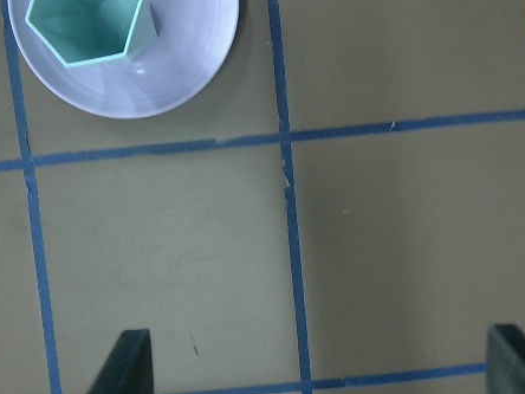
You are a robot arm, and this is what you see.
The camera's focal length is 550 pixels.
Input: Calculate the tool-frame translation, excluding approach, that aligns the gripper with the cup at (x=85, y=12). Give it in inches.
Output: The alignment correction needed for the cup at (x=85, y=12) in the gripper's frame is 7.0 inches to the left and 5.3 inches up.
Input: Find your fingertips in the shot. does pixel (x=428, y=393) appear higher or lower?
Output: Pixel (x=428, y=393) is lower in the shot.
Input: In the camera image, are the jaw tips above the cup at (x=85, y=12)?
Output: No.
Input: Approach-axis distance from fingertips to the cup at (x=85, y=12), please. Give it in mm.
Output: Along the gripper's pointing direction, the cup at (x=85, y=12) lies ahead of the fingertips by 335 millimetres.
